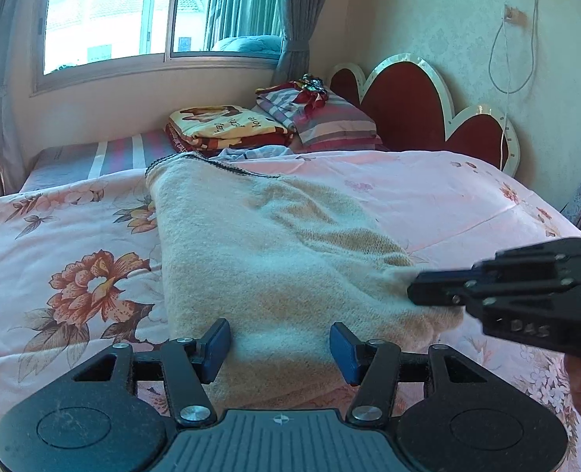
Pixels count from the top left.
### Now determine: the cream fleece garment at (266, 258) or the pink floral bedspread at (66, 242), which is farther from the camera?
the pink floral bedspread

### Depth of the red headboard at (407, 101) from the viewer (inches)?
57.7 in

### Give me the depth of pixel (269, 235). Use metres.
0.227 m

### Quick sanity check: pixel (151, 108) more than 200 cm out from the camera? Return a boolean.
false

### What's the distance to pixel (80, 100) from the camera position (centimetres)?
127.6 cm

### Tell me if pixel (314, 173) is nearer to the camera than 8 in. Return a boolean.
false

